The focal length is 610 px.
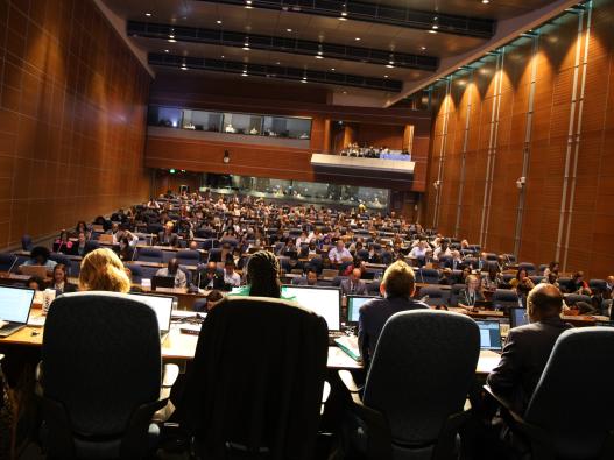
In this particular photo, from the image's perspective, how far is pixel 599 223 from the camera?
633 inches

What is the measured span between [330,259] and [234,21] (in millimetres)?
12278

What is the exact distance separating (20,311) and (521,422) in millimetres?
3841

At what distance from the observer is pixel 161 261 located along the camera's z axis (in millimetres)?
11953

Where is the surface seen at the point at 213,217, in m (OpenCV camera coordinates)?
(-3.42, -0.47, 22.28)

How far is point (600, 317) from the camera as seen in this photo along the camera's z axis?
9.42 metres

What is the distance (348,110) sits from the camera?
33665 millimetres

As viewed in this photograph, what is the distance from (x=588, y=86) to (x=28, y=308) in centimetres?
1643

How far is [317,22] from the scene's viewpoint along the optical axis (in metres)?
21.6

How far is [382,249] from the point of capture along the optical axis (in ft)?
54.3

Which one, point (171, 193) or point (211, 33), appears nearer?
point (211, 33)

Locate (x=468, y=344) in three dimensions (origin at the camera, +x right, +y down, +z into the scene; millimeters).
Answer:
(820, 579, 3131)

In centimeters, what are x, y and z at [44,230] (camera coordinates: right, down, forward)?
(-710, 0, 1631)

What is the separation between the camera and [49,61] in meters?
15.1

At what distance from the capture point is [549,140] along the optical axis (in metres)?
19.2

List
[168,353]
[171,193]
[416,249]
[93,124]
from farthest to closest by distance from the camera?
[171,193], [93,124], [416,249], [168,353]

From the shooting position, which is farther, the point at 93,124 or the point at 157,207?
the point at 157,207

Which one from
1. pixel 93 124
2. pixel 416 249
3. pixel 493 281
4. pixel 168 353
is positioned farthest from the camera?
pixel 93 124

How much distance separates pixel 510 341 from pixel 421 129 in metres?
29.8

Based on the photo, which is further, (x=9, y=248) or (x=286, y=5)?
(x=286, y=5)

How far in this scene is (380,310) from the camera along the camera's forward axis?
12.4ft

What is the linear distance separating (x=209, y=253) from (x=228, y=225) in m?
6.67

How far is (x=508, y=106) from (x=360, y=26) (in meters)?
6.09
